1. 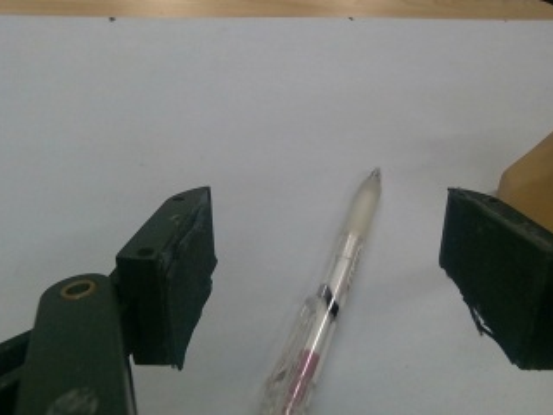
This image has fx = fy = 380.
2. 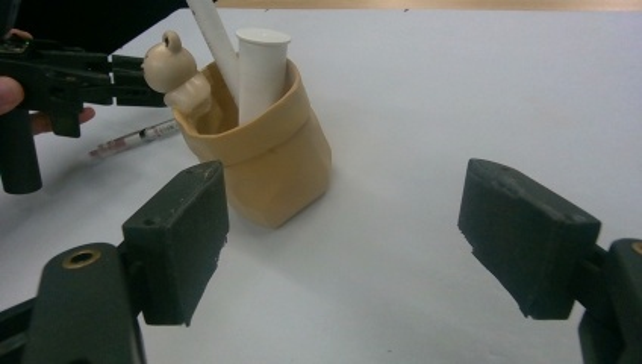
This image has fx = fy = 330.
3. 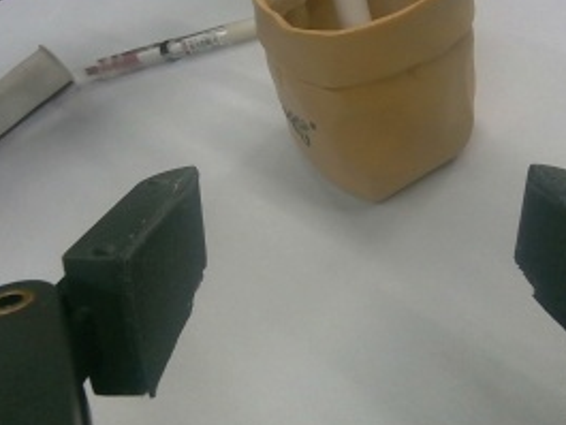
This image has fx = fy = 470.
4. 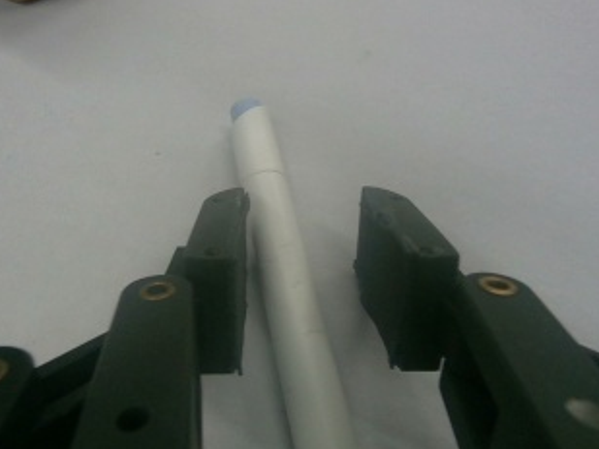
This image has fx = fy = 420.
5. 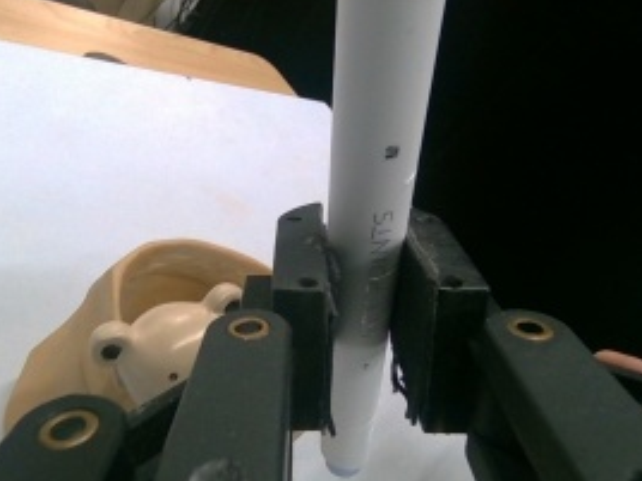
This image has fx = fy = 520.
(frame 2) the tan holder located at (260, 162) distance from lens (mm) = 160
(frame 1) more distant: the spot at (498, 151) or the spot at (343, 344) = spot at (498, 151)
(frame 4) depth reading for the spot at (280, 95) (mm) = 139
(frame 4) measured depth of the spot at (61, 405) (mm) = 58
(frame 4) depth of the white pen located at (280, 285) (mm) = 101
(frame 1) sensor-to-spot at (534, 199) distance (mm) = 178
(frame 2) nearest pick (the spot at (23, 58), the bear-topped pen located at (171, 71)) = bear-topped pen located at (171, 71)
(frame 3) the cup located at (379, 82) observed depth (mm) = 134
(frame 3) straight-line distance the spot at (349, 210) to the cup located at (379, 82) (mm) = 61
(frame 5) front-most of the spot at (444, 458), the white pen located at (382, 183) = white pen located at (382, 183)
